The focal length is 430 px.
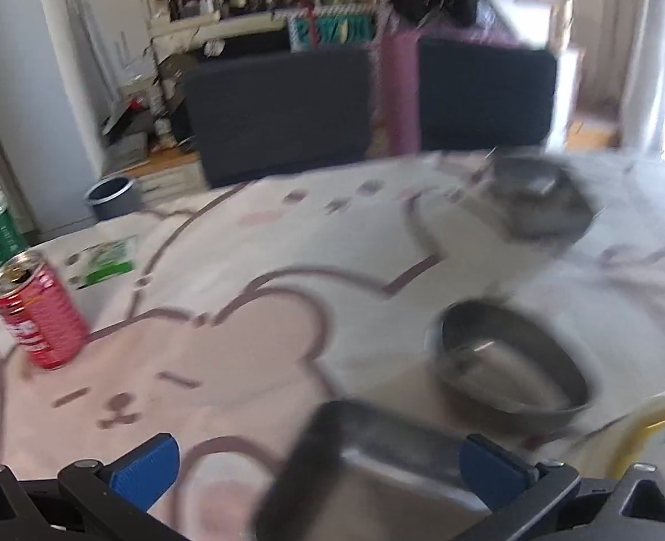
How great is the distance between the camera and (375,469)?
0.789 ft

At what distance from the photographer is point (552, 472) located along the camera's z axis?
8.2 cm

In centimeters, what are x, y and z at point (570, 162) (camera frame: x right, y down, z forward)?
(36.0, -17.8, 56.5)

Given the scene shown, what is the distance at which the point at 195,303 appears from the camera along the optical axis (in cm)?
36.8

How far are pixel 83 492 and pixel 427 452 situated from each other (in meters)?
0.20

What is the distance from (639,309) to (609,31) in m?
3.08

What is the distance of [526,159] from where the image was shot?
1.566 feet

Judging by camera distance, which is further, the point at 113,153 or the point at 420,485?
the point at 113,153

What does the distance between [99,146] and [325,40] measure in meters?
1.22

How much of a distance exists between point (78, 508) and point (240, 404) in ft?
0.73

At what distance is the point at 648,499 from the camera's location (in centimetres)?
6.9

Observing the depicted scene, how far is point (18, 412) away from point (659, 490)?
0.41 m

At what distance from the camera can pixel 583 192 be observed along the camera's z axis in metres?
0.41

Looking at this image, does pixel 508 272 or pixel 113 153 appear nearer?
pixel 508 272

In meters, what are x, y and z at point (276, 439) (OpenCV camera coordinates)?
(-0.037, 0.109, 0.261)

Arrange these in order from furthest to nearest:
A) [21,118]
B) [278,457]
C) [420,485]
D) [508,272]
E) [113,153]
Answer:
[113,153], [21,118], [508,272], [278,457], [420,485]

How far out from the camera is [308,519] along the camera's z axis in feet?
0.70

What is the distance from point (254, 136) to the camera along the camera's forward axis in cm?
85.4

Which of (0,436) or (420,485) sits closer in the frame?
(420,485)

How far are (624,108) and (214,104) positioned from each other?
8.961 ft

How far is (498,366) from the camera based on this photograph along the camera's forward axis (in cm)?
28.7

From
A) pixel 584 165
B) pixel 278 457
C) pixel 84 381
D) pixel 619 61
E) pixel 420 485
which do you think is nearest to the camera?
pixel 420 485

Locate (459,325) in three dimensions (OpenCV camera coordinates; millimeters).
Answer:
(89, 37, 287)
